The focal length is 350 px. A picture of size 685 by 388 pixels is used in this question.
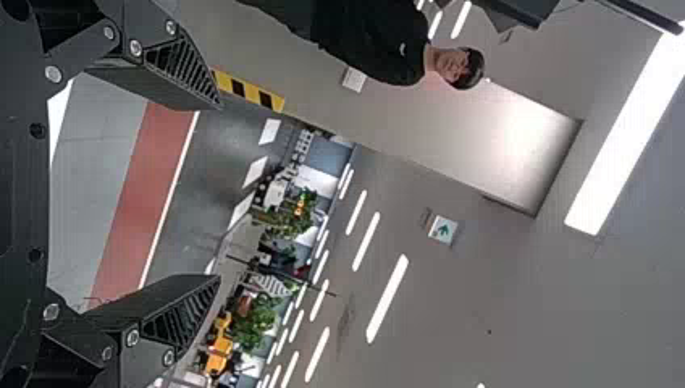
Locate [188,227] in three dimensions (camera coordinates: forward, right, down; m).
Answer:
(4.174, -1.853, 0.413)

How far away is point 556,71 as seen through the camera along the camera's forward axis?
287.5cm

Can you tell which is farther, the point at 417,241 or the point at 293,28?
the point at 417,241

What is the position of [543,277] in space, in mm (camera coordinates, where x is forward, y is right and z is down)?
(2160, 1248, 527)

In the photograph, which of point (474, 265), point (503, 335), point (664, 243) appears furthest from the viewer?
point (474, 265)

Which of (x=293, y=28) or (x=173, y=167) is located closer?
(x=293, y=28)

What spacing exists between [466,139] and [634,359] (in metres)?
1.410

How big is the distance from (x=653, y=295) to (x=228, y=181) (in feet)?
16.546

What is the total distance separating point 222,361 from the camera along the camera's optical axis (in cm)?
864.5

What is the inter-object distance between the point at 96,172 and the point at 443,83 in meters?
2.124

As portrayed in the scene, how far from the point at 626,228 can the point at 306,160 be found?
36.229 feet

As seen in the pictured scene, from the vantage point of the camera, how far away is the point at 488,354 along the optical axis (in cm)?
238.9

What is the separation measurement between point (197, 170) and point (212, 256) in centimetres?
307.4

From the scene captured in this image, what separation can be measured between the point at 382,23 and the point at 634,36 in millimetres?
1787

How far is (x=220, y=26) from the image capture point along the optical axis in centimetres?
210.9

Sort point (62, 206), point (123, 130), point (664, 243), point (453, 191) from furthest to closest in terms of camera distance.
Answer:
point (453, 191), point (123, 130), point (62, 206), point (664, 243)

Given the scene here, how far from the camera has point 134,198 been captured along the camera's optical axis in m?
2.580

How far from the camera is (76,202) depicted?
186.3 cm

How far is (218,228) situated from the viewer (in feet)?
19.845

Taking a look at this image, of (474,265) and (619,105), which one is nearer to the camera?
(619,105)

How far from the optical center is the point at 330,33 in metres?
1.632

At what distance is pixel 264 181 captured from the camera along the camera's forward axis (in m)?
9.332

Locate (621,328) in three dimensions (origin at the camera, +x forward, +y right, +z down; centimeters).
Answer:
(159.1, 127.8, 62.7)
